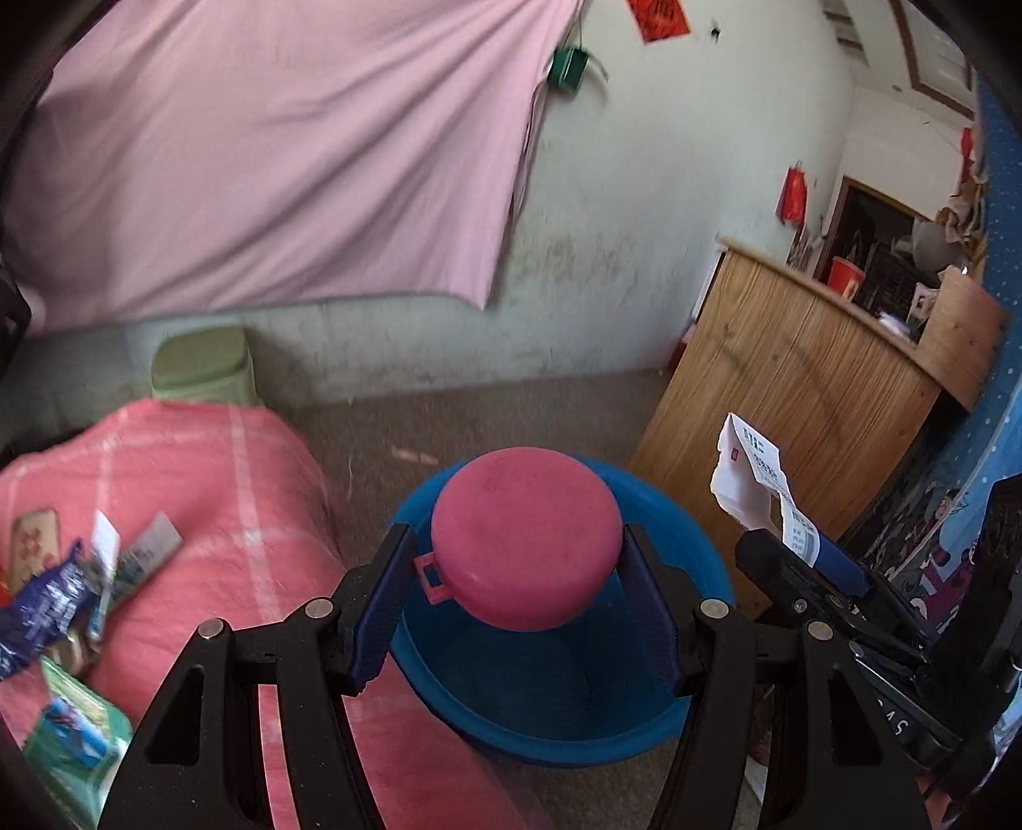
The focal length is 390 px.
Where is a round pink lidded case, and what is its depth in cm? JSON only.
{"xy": [524, 535], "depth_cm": 7.9}
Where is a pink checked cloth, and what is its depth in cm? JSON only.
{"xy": [211, 511], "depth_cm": 16.4}
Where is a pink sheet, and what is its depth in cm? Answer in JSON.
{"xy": [275, 147], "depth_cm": 53.6}
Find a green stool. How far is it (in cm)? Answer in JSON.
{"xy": [202, 364], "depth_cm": 57.9}
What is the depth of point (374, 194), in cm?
72.3
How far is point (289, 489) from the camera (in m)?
0.21
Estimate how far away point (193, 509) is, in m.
0.16
